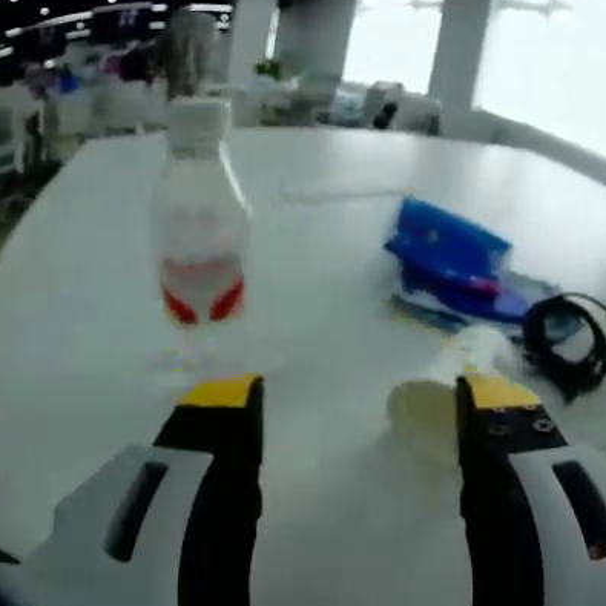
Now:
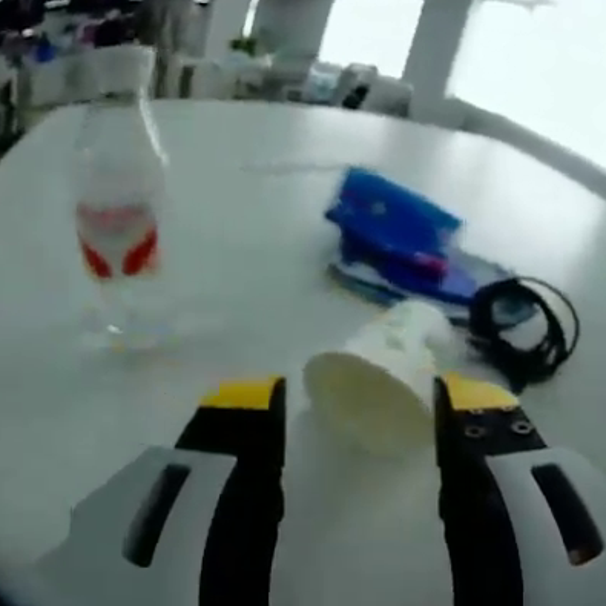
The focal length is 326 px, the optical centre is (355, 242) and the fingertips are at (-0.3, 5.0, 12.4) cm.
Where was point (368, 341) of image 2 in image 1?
[447, 367]
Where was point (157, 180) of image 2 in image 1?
[243, 231]
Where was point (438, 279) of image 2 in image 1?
[492, 301]
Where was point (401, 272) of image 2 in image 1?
[459, 297]
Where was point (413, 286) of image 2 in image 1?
[471, 309]
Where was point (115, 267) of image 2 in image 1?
[202, 315]
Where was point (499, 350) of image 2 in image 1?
[551, 363]
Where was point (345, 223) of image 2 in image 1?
[404, 253]
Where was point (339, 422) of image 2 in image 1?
[414, 442]
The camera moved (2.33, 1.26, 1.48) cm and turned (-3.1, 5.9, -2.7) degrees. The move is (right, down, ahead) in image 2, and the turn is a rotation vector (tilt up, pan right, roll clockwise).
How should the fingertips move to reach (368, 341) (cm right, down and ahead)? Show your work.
In image 1: (447, 367)
Lens distortion: too large to triangulate
Depth by eye ≈ 15.5 cm
Right of the camera ≈ 0.7 cm
Down from the camera ≈ 4.9 cm
From the fingertips = (right, down, depth) − fingertips = (0.7, 4.9, 15.5) − (-0.3, 5.0, 12.4) = (1.0, -0.1, 3.1) cm
Between the fingers? no
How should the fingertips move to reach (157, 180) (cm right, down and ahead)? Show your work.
In image 1: (243, 231)
Lens distortion: too large to triangulate
Depth by eye ≈ 13.4 cm
Right of the camera ≈ -9.5 cm
Down from the camera ≈ -3.0 cm
From the fingertips = (right, down, depth) − fingertips = (-9.5, -3.0, 13.4) − (-0.3, 5.0, 12.4) = (-9.2, -8.0, 1.0) cm
Between the fingers? no
